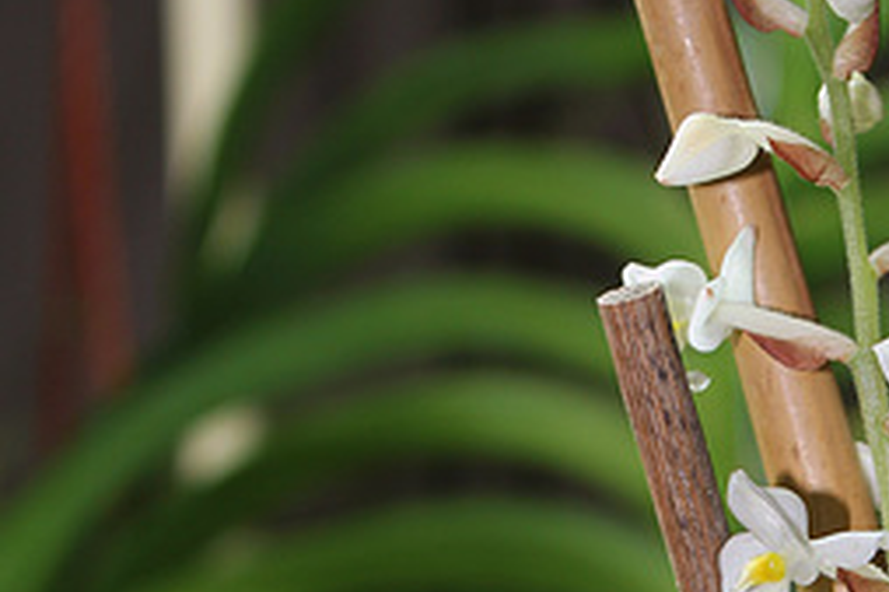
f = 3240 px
Does the white orchid flower at <733, 310> lie beyond 200 mm of the camera? True or false?
Answer: True
From where this photo was taken, how far away is the spot at pixel <705, 82>? Reply in plain English.
Answer: The picture puts the spot at pixel <705, 82> at a depth of 304 mm.
Distance of the white orchid flower at <733, 310> relative to the spot at pixel <705, 82>? Reply in plain English.
Answer: The distance separating the spot at pixel <705, 82> and the white orchid flower at <733, 310> is roughly 23 mm.
